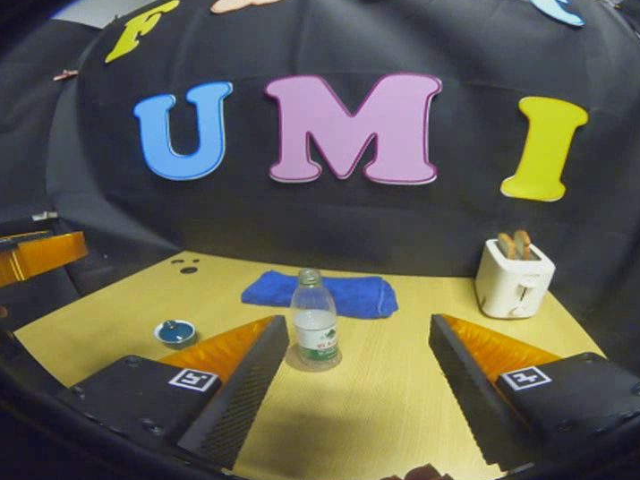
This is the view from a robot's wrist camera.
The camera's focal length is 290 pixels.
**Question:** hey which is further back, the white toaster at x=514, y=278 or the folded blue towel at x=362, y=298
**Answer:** The folded blue towel is deeper.

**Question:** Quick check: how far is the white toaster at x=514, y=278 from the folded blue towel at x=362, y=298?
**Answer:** Best guess: 333 millimeters.

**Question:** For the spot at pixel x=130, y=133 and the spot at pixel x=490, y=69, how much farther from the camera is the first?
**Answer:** About 267 millimeters.

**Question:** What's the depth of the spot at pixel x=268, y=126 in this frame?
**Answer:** Roughly 606 millimeters from the viewpoint.

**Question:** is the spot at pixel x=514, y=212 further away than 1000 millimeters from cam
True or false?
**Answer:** False

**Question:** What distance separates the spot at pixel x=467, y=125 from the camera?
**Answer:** 503 millimeters or so.

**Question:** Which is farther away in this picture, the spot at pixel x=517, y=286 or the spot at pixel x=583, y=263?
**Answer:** The more distant is the spot at pixel x=583, y=263.

